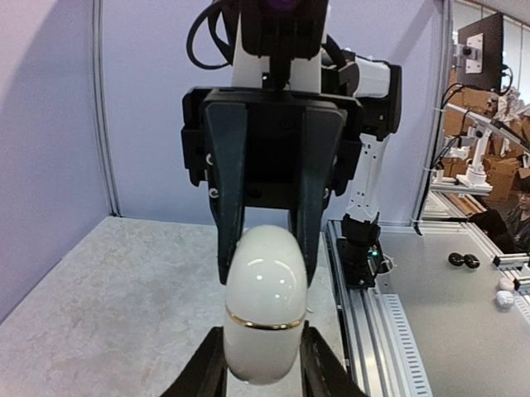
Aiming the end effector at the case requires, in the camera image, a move up.
